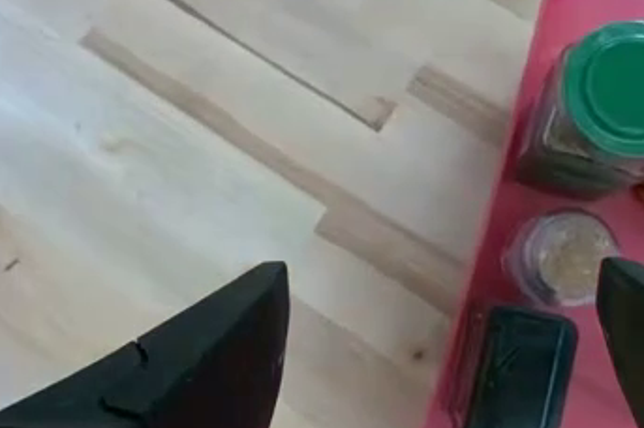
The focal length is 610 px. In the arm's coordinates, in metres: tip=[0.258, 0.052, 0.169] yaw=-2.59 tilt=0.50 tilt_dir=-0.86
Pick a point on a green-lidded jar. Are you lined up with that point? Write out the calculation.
Green-lidded jar: at (622, 85)
Spot straight below the gripper: (455, 280)
Gap right in the picture ≈ 0.050 m
Gap up in the picture ≈ 0.061 m
Picture right, in the arm's axes = (cos(yaw), sin(yaw)) = (cos(-2.59), sin(-2.59)) = (-0.852, -0.524)
Picture up, in the arm's axes = (-sin(yaw), cos(yaw)) = (0.524, -0.852)
Move = gap right · picture right + gap up · picture up = 0.050 · (-0.852, -0.524) + 0.061 · (0.524, -0.852) = (-0.011, -0.078) m
New position = tip + move = (0.258, 0.052) + (-0.011, -0.078) = (0.247, -0.026) m
Distance to move = √((-0.011)² + (-0.078)²) = 0.079 m
Lined up (within 0.02 m)? 0.079 ≥ 0.02, so no
